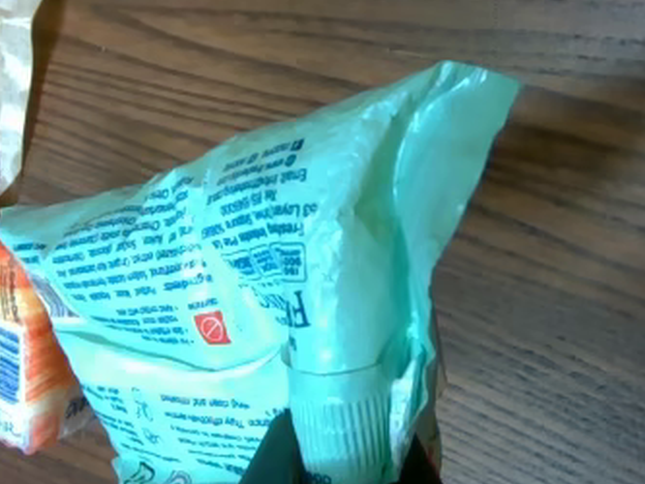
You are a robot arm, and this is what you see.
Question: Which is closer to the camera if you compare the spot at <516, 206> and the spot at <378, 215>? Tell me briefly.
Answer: Should be the spot at <378, 215>.

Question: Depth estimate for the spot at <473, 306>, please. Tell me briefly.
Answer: 17.8cm.

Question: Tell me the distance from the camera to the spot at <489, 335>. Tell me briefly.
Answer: 17.7cm or so.

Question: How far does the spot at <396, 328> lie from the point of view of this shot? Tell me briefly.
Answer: Roughly 7.9cm from the viewpoint.

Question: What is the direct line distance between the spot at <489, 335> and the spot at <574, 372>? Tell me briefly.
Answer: I get 2.5cm.

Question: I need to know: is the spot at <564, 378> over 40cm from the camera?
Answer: no

